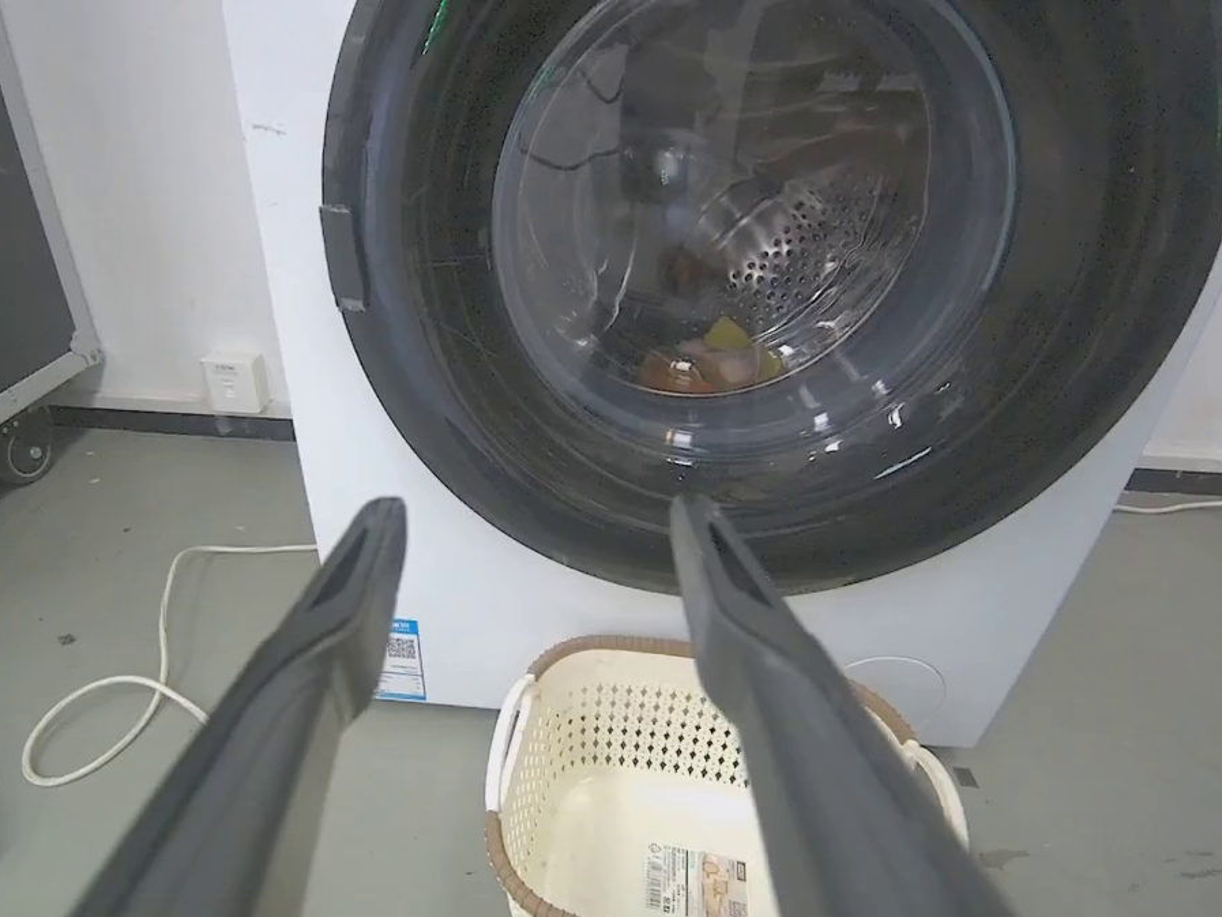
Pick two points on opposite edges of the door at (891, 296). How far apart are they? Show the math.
Actual size ≈ 48.4 cm
Opposite edges: (335, 296), (1198, 296)
Size in the image = 1198 − 335 = 863 px
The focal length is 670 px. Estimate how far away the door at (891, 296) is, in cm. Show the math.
Depth = focal length × actual size ÷ size in the image = 670 × 48.4 ÷ 863 = 37.6 cm
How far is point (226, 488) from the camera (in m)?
1.046
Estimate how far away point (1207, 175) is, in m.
0.314
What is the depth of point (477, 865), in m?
0.549
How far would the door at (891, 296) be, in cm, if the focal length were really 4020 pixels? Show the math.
Depth = focal length × actual size ÷ size in the image = 4020 × 48.4 ÷ 863 = 225.5 cm
